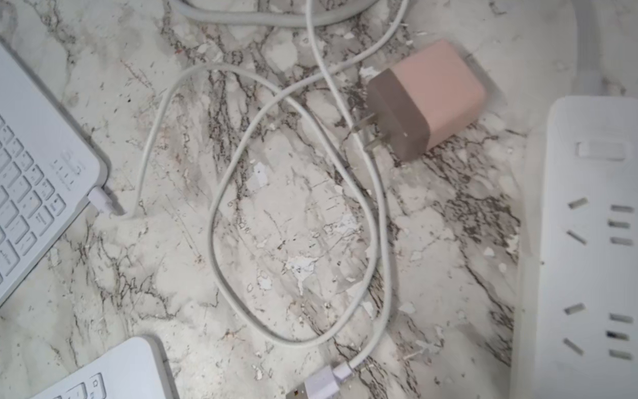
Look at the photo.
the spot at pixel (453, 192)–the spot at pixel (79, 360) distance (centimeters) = 23.7
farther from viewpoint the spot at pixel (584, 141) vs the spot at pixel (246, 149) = spot at pixel (246, 149)
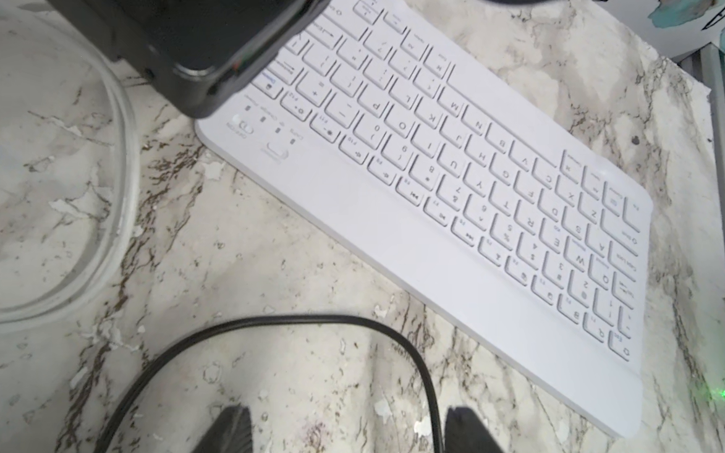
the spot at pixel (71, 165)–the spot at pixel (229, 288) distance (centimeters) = 7.4
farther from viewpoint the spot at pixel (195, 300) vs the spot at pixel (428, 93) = spot at pixel (428, 93)
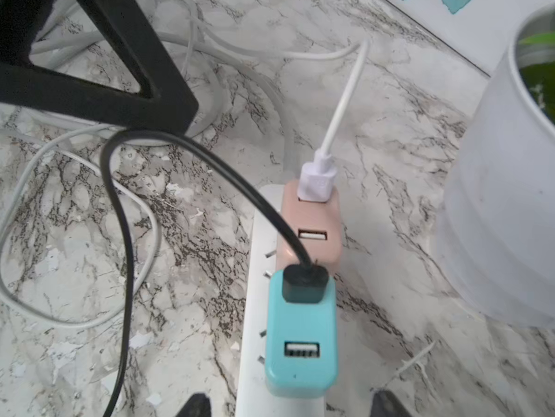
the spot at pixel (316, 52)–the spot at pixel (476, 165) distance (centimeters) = 23.3
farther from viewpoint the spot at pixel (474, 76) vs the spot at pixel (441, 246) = spot at pixel (474, 76)
